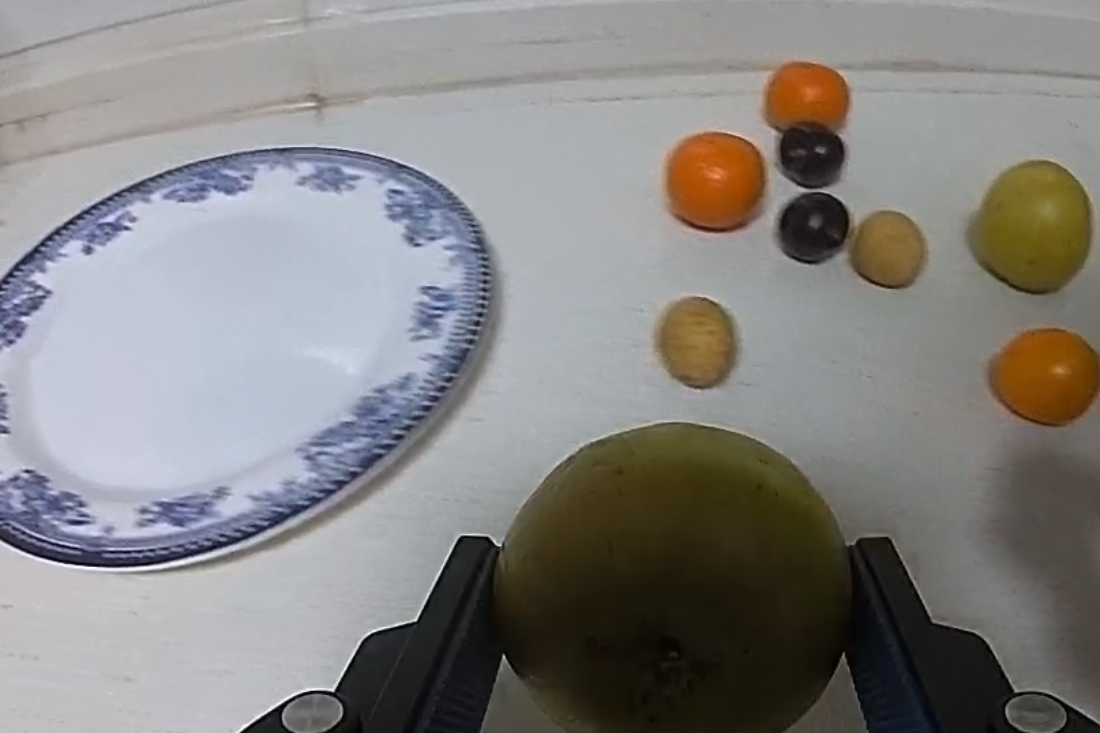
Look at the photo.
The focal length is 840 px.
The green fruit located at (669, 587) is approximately 4.6 centimetres in width.
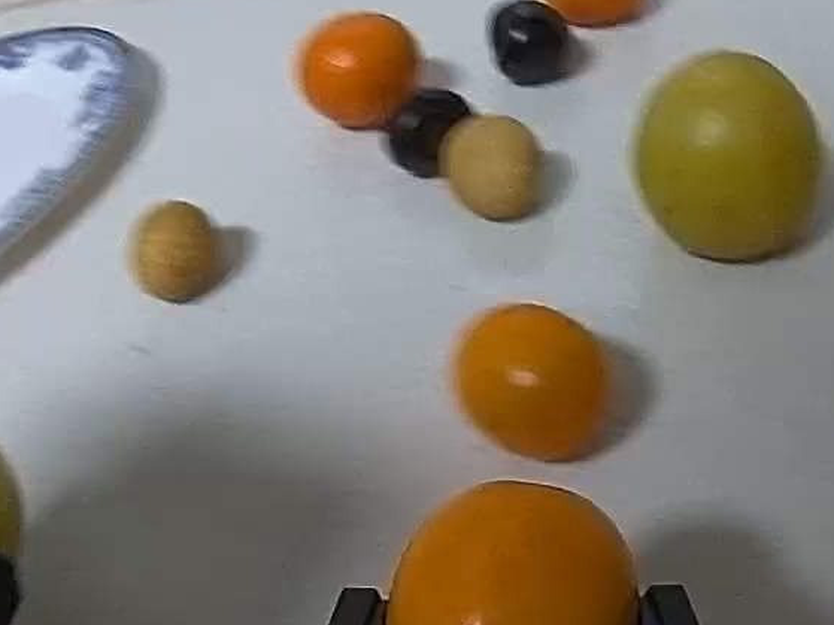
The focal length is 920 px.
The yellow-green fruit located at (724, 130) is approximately 4.5 centimetres in width.
